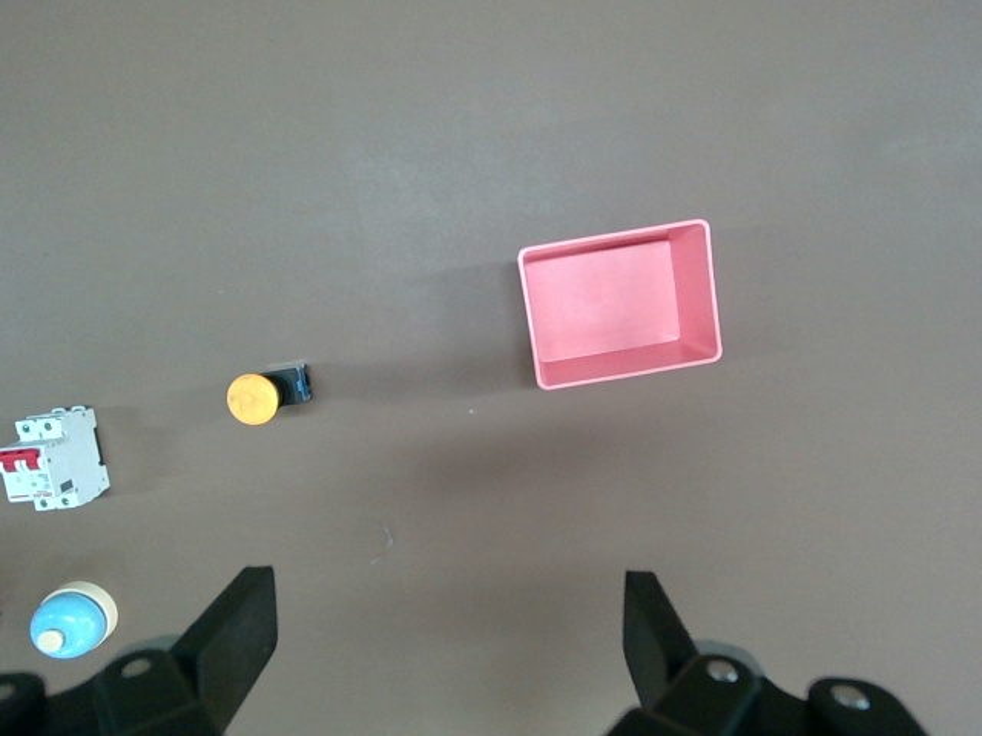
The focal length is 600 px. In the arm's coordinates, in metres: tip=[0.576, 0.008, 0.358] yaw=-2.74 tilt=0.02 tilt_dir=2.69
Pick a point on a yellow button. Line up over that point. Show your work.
Yellow button: at (263, 396)
Where the gripper would land: (471, 382)
Error right in the image ≈ -0.154 m
Error up in the image ≈ 0.006 m, ignoring height (the point only appears below the landing spot because of the viewpoint)
Image right, in the arm's axes = (cos(yaw), sin(yaw)) = (cos(-2.74), sin(-2.74)) = (-0.920, -0.391)
Image up, in the arm's axes = (-sin(yaw), cos(yaw)) = (0.391, -0.920)
Move = error right * image right + error up * image up = -0.154 * (-0.920, -0.391) + 0.006 * (0.391, -0.920) = (0.144, 0.055) m
Goal = tip + move = (0.576, 0.008) + (0.144, 0.055) = (0.720, 0.063) m
Length of the move = sqrt(0.144^2 + 0.055^2) = 0.154 m
Lined up before moving (within 0.02 m)? 0.154 >= 0.02, so no
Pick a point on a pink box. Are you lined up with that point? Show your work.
Pink box: at (700, 290)
Where the gripper would land: (471, 382)
Error right in the image ≈ 0.181 m
Error up in the image ≈ 0.078 m
Image right, in the arm's axes = (cos(yaw), sin(yaw)) = (cos(-2.74), sin(-2.74)) = (-0.920, -0.391)
Image up, in the arm's axes = (-sin(yaw), cos(yaw)) = (0.391, -0.920)
Move = error right * image right + error up * image up = 0.181 * (-0.920, -0.391) + 0.078 * (0.391, -0.920) = (-0.136, -0.143) m
Goal = tip + move = (0.576, 0.008) + (-0.136, -0.143) = (0.440, -0.135) m
Length of the move = sqrt((-0.136)^2 + (-0.143)^2) = 0.197 m
Lined up (within 0.02 m)? 0.197 >= 0.02, so no
